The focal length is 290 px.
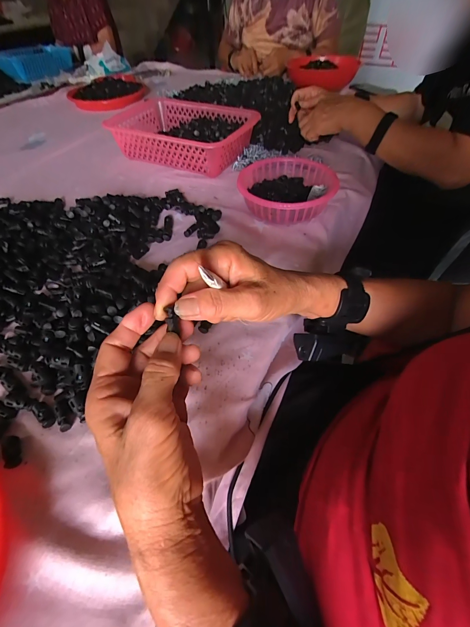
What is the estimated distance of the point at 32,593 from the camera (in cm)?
21.5

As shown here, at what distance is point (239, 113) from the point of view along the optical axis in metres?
0.640

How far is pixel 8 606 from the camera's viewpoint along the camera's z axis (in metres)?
0.209

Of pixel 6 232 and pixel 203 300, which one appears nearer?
pixel 203 300

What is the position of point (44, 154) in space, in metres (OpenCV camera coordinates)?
(-0.433, -0.361, 0.668)

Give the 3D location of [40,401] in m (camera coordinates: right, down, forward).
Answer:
(-0.201, 0.091, 0.304)

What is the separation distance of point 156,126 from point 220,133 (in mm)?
204

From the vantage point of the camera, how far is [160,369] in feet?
0.607

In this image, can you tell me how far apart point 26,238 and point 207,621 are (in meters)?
0.502

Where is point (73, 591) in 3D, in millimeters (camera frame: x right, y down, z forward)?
(-119, 203, 215)

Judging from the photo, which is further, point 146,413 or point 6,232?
point 6,232

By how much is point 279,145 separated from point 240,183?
0.234 meters

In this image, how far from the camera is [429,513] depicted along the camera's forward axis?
154 millimetres

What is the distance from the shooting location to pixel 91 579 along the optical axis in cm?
21.7

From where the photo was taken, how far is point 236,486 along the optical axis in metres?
0.310

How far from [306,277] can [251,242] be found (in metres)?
0.208

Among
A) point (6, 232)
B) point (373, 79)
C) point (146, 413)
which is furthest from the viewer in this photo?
point (373, 79)

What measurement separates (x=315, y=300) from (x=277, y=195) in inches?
12.30

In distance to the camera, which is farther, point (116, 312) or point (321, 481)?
point (116, 312)

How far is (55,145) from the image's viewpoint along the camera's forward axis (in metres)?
0.712

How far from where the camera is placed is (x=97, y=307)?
337 mm

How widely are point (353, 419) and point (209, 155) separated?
0.506 metres

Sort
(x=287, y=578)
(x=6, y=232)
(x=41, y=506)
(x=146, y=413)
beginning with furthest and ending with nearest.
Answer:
(x=6, y=232) > (x=41, y=506) > (x=287, y=578) > (x=146, y=413)
